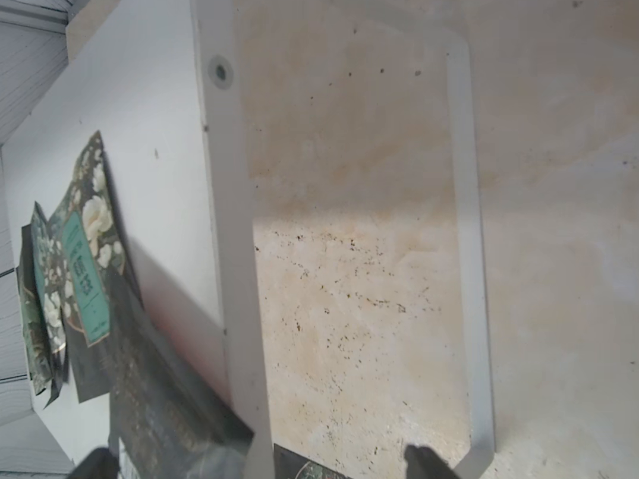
[request] Report the depth value at the green label @ (87, 280). (in mm) Tell me briefly.
[reply] Around 172 millimetres.
[request] how far left or right do the fingers have to go to be in line with the green label @ (87, 280)
(in mm) Tell me briefly.
[reply] Just about 77 millimetres left.
